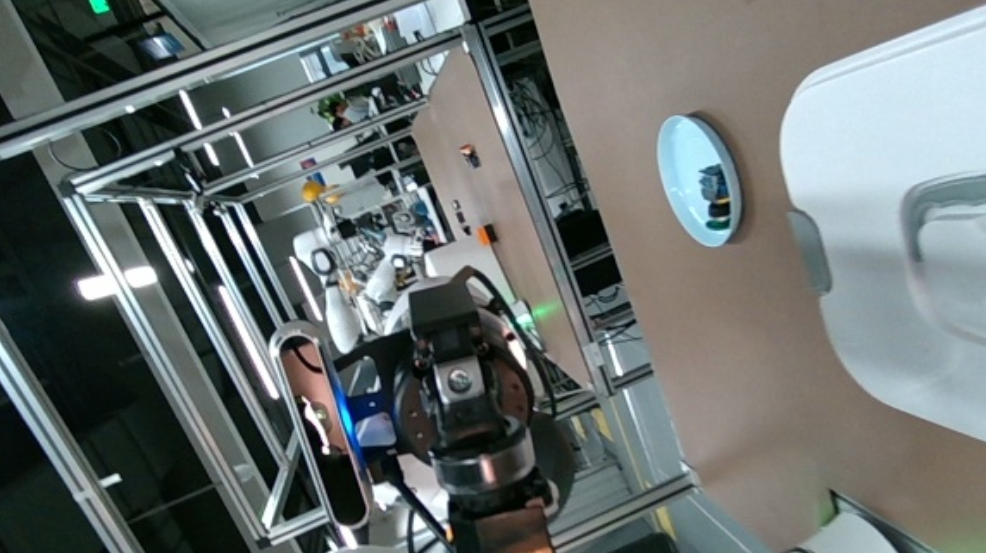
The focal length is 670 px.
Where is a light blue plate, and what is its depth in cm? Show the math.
Location: (692, 147)
Edges: (681, 115), (718, 244)
Size in pixels = sqrt((718 - 681)^2 + (244 - 115)^2) = 134 px
Physical size: about 17.9 cm
Distance from the camera = focal length * physical size / size in pixels = 670 * 17.9 / 134 = 89.5 cm
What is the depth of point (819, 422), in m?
0.882
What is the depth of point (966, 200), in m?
0.340
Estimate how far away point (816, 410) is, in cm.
88.0
